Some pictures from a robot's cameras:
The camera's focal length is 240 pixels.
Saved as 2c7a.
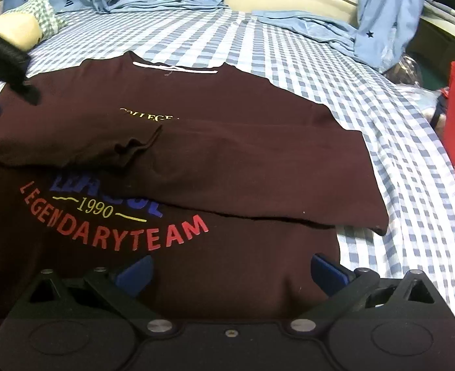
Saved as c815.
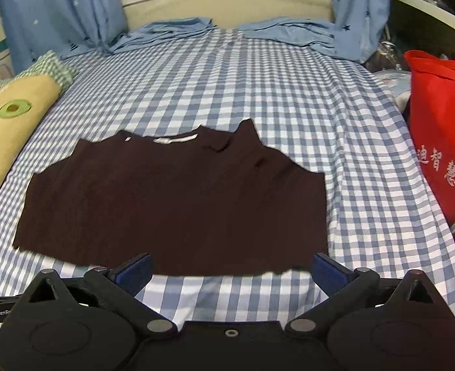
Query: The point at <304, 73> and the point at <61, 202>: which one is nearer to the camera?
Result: the point at <61, 202>
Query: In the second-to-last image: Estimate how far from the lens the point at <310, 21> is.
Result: 88 centimeters
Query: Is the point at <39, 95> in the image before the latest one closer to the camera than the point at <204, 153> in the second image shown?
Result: yes
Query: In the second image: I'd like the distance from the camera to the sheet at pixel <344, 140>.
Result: 51 centimeters
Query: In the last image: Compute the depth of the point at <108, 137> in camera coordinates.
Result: 60 centimeters
